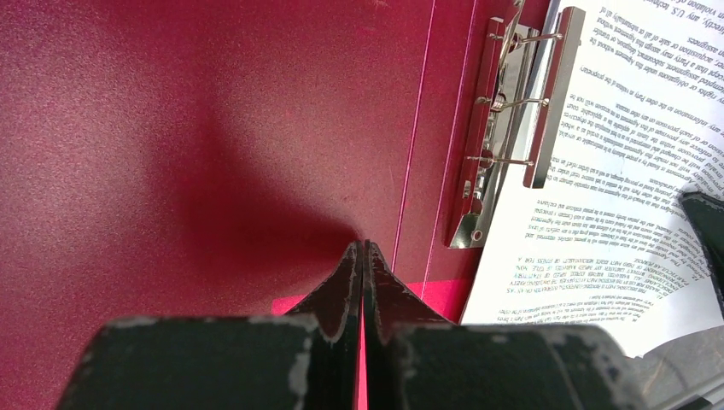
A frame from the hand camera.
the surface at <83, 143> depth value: 4 inches
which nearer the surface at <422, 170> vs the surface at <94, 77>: the surface at <94, 77>
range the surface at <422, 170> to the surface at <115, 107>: 4 inches
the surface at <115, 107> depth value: 4 inches
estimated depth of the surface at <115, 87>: 4 inches
